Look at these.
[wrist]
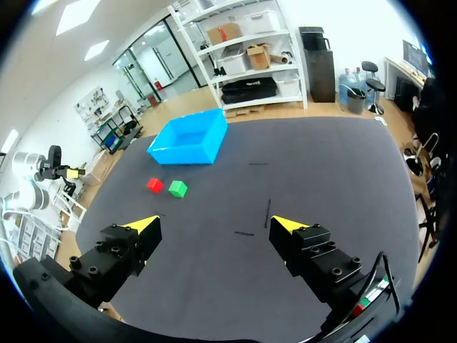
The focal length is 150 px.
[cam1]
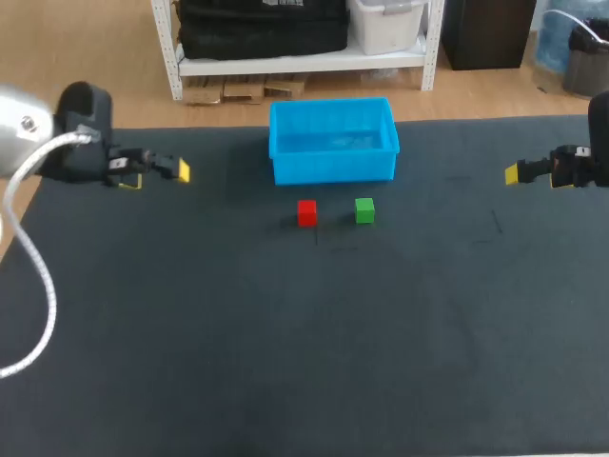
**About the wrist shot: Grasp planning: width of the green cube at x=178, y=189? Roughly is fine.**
45 millimetres.

